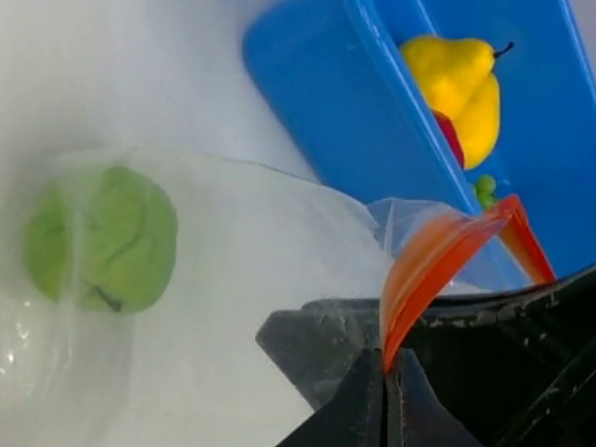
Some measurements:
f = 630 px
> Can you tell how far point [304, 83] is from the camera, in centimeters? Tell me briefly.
Seen from the camera, point [304, 83] lies at a depth of 41.1 cm.
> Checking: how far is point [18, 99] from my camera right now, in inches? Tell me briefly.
Point [18, 99] lies at roughly 12.9 in from the camera.
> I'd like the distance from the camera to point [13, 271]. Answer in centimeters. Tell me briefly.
Point [13, 271] lies at roughly 31.2 cm from the camera.
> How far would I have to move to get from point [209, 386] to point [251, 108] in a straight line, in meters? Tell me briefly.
From point [209, 386] to point [251, 108] it is 0.185 m.
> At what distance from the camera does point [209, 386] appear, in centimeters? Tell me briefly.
The range from the camera to point [209, 386] is 37.8 cm.
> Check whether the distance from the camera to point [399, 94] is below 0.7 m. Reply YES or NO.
YES
